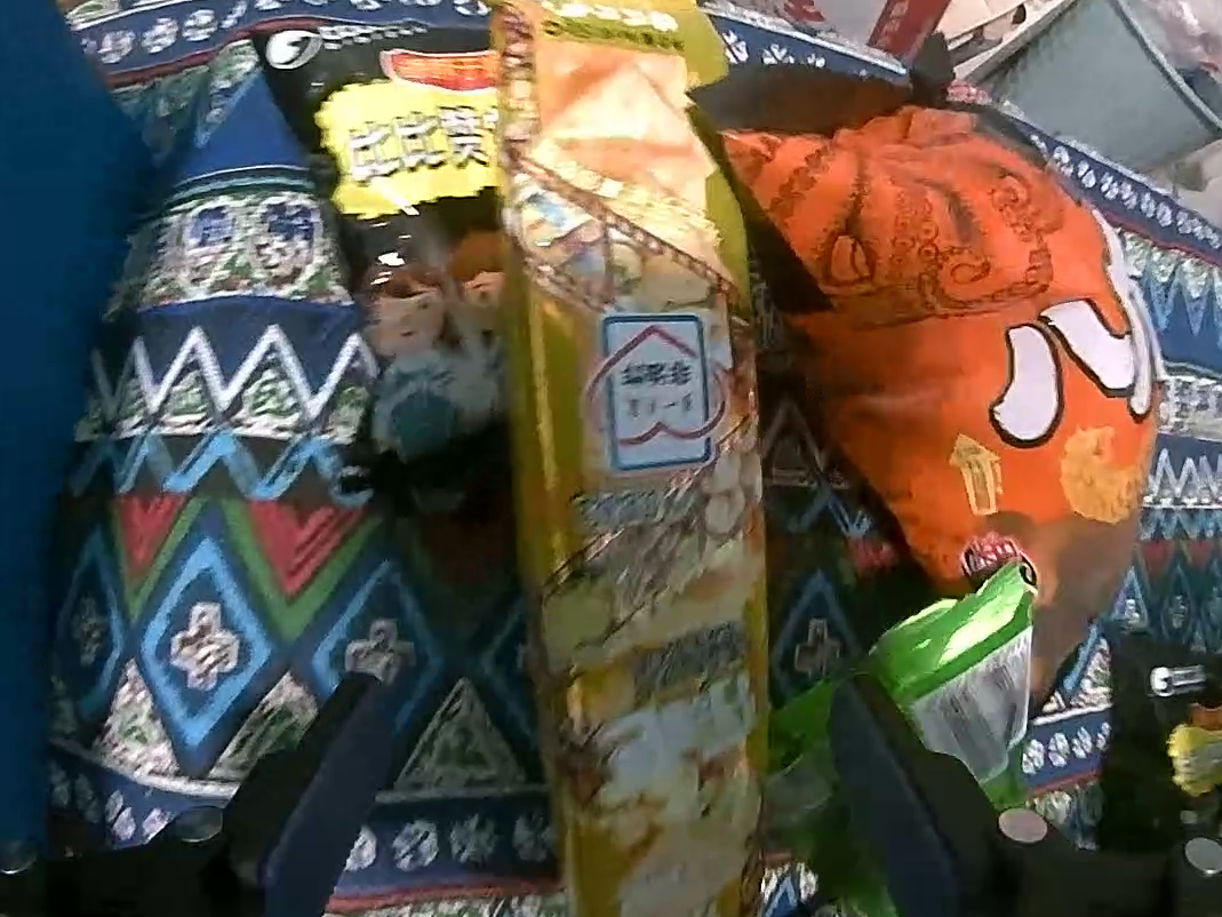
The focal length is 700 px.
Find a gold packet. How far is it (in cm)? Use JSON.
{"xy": [628, 300], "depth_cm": 10.0}
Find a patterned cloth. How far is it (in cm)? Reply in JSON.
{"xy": [222, 568], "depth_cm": 12.3}
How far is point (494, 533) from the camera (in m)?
0.148
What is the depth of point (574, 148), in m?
0.095
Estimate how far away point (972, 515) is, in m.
0.131
